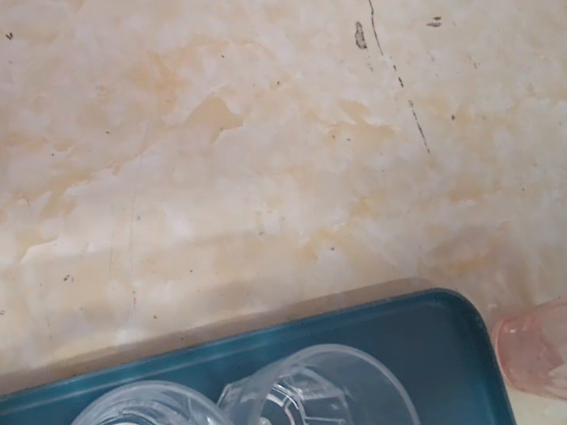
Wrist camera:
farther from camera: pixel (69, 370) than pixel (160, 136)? No.
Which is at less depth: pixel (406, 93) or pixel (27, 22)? pixel (27, 22)
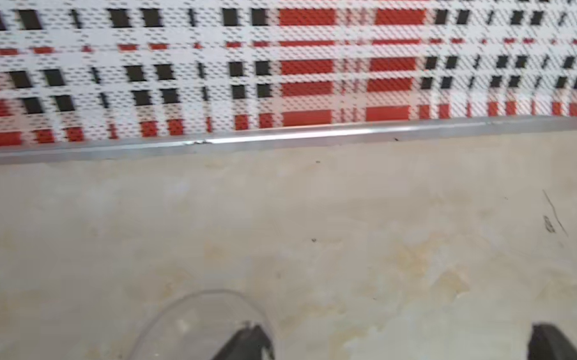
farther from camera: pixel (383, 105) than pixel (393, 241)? Yes.
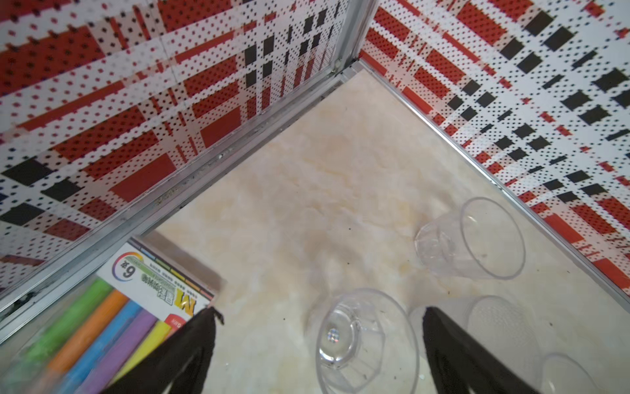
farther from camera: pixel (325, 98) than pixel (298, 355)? Yes.
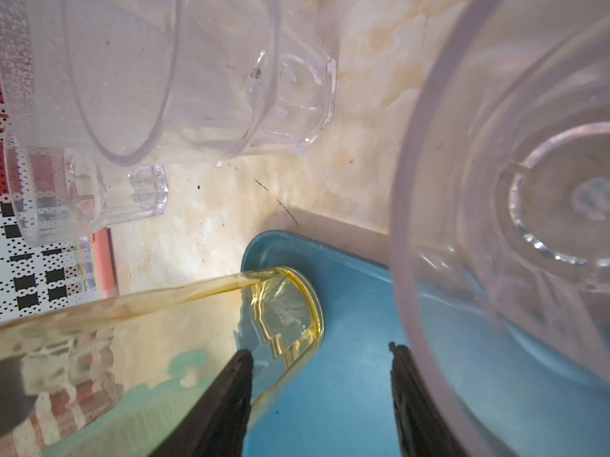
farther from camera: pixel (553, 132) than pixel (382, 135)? No.
